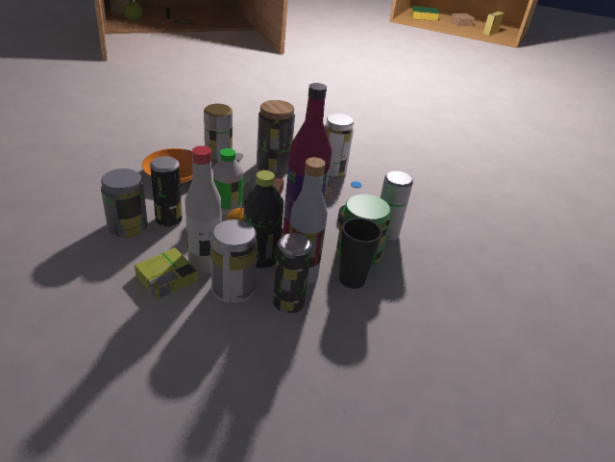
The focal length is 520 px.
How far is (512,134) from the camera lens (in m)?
1.49

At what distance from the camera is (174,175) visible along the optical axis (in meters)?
0.95

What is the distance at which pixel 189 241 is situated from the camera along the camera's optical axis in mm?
890

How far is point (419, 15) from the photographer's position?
2.30 metres

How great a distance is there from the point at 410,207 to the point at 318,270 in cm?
32.7

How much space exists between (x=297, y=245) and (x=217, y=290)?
164 millimetres

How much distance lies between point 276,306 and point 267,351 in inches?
3.52

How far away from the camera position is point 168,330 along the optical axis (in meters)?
0.81

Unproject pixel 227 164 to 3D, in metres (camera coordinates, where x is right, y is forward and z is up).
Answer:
(-0.157, 1.010, 0.130)

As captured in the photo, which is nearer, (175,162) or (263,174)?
(263,174)

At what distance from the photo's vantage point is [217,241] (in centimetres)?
80.0

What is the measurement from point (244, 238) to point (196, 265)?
15.1 centimetres

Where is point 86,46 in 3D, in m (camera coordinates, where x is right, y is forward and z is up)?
(-0.767, 1.764, 0.638)

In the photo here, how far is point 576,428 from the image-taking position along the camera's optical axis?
2.467 feet

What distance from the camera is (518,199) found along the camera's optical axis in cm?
122.1

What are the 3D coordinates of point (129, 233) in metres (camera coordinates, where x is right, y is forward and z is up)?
(-0.337, 0.967, -0.005)

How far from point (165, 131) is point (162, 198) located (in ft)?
1.38

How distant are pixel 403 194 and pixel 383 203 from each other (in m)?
0.05

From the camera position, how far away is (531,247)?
1.08m
